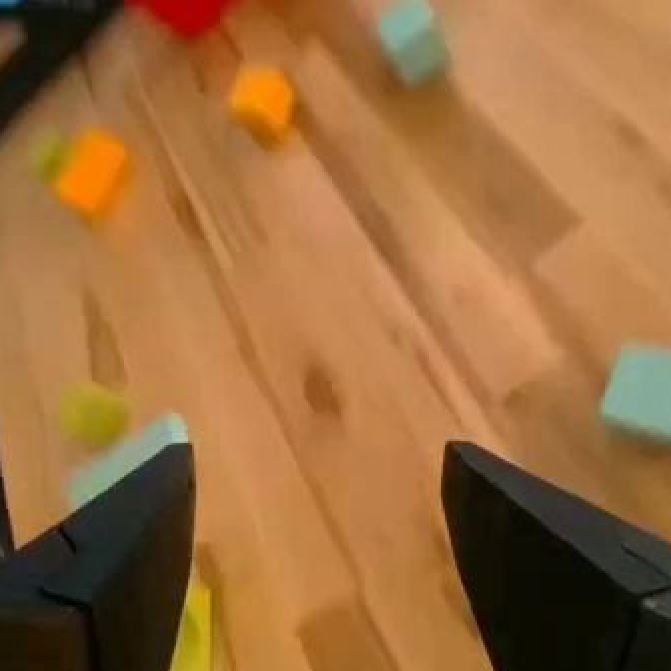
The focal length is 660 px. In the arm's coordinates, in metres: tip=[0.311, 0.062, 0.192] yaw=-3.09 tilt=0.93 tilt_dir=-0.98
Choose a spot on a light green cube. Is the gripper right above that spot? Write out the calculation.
Light green cube: pixel (649, 403)
Spot straight below the gripper: (575, 566)
Offset right in the picture ≈ 0.041 m
Offset up in the picture ≈ 0.054 m
Picture right, in the arm's axes = (cos(yaw), sin(yaw)) = (cos(-3.09), sin(-3.09)) = (-0.999, -0.052)
Picture up, in the arm's axes = (-sin(yaw), cos(yaw)) = (0.052, -0.999)
Move = offset right × picture right + offset up × picture up = 0.041 × (-0.999, -0.052) + 0.054 × (0.052, -0.999) = (-0.038, -0.056) m
New position = tip + move = (0.311, 0.062) + (-0.038, -0.056) = (0.273, 0.006) m
Distance to move = √((-0.038)² + (-0.056)²) = 0.068 m
Lined up (within 0.02 m)? 0.068 ≥ 0.02, so no
